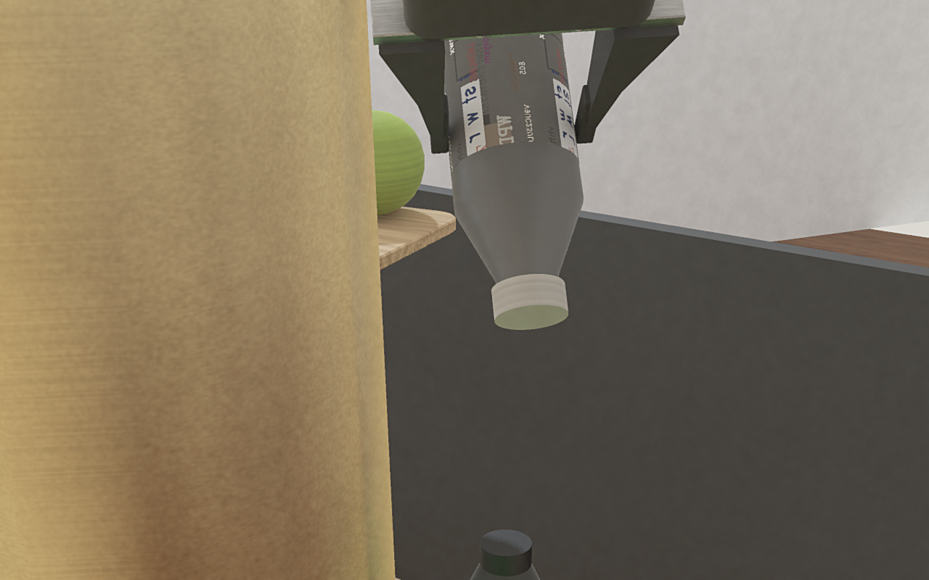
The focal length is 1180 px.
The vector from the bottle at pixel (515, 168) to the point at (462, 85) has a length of 4.8 cm.
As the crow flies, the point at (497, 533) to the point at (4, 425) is 54.6 cm.
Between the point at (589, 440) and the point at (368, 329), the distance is 82.7 cm.
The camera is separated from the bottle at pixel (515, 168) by 46.8 cm.
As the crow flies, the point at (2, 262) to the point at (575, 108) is 408.2 cm.
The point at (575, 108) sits 415.8 cm from the camera.
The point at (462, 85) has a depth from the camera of 49.0 cm.
